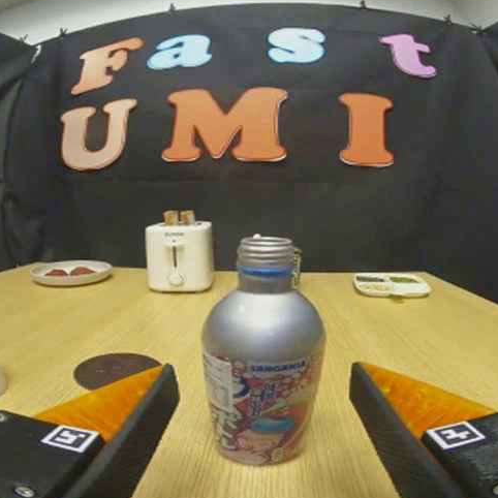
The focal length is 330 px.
The picture puts the wooden table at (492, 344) at a depth of 36cm.
The real width of the silver bottle is roughly 7cm.
The distance separating the wooden table and the silver bottle at (263, 354) is roughly 39cm.
distance from the white toaster at (178, 255) to the dark round coaster at (111, 370) is roughly 39cm
